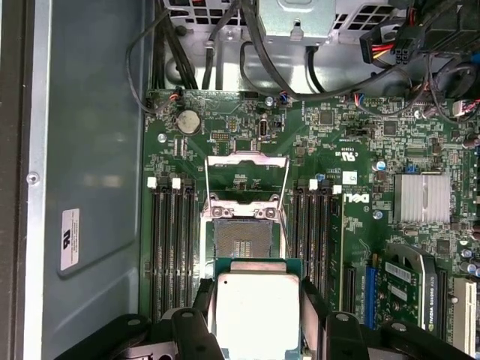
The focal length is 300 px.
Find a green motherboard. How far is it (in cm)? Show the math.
Pixel: (350, 169)
Edges: (142, 201), (472, 225)
Apparent size = sqrt((472 - 142)^2 + (225 - 201)^2) = 331 px
True size: about 29.8 cm
Distance from the camera = focal length * true size / apparent size = 300 * 29.8 / 331 = 27.0 cm
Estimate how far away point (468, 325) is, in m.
0.258
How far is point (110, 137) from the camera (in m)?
0.196
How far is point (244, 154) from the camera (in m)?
0.204
